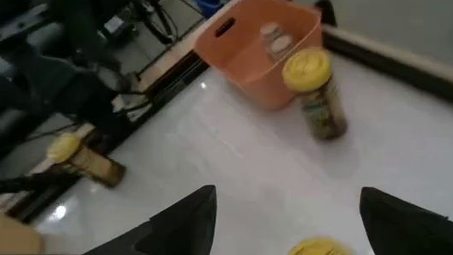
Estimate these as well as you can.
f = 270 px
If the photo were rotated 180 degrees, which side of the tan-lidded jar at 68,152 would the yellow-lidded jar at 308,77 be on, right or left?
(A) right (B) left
(B)
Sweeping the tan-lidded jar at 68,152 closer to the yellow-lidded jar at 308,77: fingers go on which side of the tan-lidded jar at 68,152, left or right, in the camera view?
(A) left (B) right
(A)
